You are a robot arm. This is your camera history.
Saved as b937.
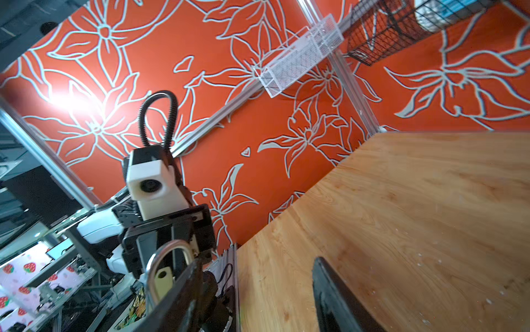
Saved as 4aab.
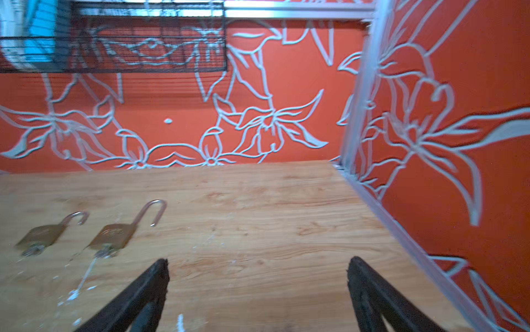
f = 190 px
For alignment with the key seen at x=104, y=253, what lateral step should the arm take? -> Left by 27.1 cm.
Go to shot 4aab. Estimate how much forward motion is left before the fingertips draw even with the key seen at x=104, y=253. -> Around 16.6 cm.
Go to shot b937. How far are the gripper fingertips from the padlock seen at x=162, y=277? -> Around 12.5 cm.
